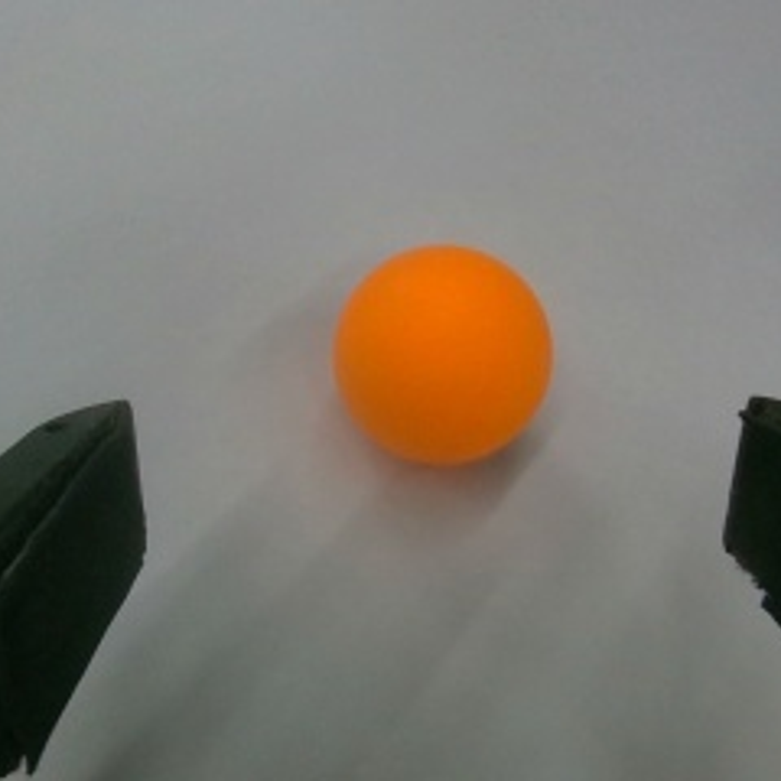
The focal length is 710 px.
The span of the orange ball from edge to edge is 0.04 metres.
